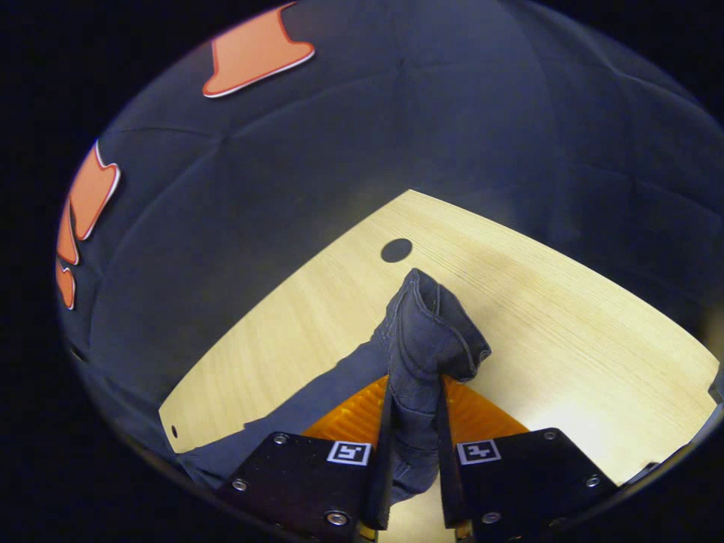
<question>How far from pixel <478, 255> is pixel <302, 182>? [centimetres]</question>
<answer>31.9 cm</answer>
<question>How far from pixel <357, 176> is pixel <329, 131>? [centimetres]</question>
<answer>12.0 cm</answer>
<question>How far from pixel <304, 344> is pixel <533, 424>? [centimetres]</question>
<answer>24.3 cm</answer>
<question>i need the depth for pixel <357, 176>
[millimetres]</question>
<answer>430 mm</answer>
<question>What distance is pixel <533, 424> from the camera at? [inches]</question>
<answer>4.0 in</answer>
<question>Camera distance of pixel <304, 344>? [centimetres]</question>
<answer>26.2 cm</answer>
